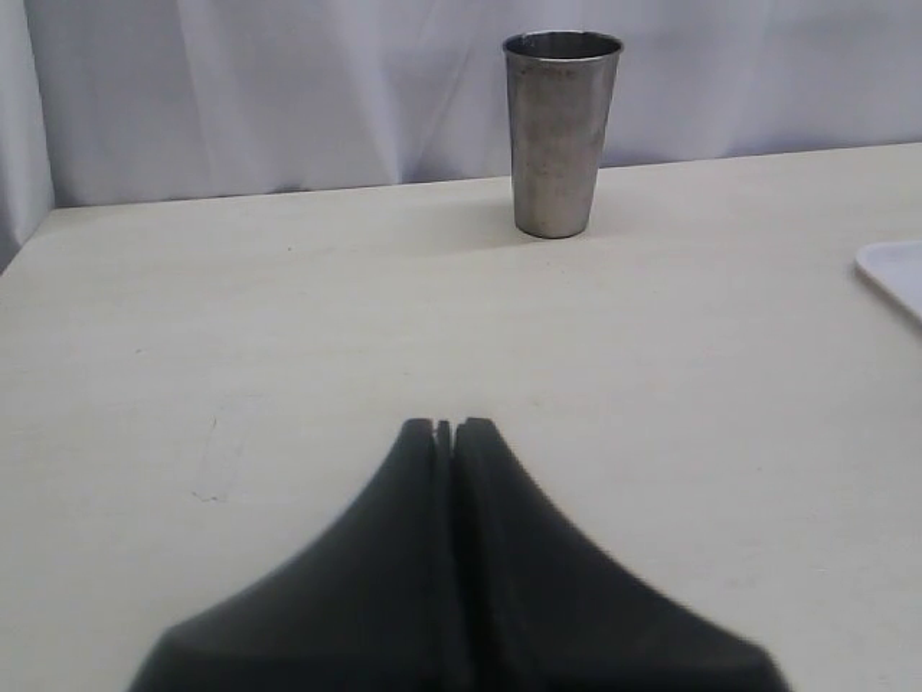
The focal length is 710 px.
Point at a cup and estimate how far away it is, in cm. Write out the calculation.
Pixel: (561, 133)
Edge pixels: (562, 30), (562, 238)
Size in pixels = 238 - 30 = 208 px
True size: about 15.9 cm
Depth = focal length * true size / size in pixels = 710 * 15.9 / 208 = 54.3 cm
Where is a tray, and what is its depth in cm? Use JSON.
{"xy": [896, 273], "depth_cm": 51.2}
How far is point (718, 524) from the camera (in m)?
0.33
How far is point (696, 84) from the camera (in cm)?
67.0
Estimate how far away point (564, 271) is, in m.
0.53
